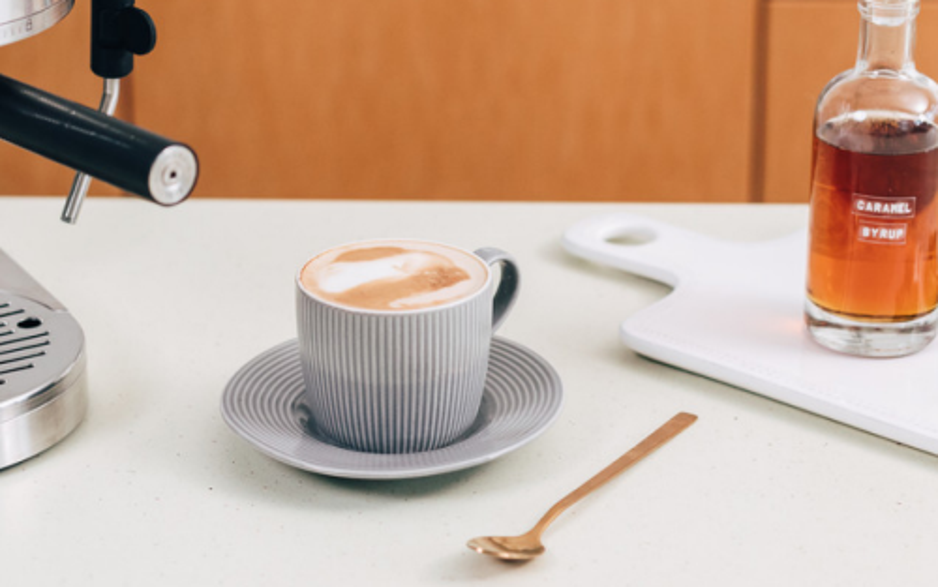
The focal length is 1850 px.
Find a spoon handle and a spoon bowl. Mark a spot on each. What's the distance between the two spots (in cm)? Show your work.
Spoon handle: at (618, 466), depth ≈ 79.8 cm
Spoon bowl: at (509, 546), depth ≈ 73.8 cm
Difference in the image plane ≈ 5.5 cm
Depth difference = 79.8 - 73.8 = 6.0 cm
Distance = sqrt(difference in the image plane^2 + depth difference^2) = sqrt(5.5^2 + 6.0^2) = 8.1 cm
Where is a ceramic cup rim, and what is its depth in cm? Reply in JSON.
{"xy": [394, 312], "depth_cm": 75.8}
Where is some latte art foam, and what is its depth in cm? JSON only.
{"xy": [393, 274], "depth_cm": 79.9}
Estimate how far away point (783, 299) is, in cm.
96.0
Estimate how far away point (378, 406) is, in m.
0.776
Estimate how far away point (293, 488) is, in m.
0.786
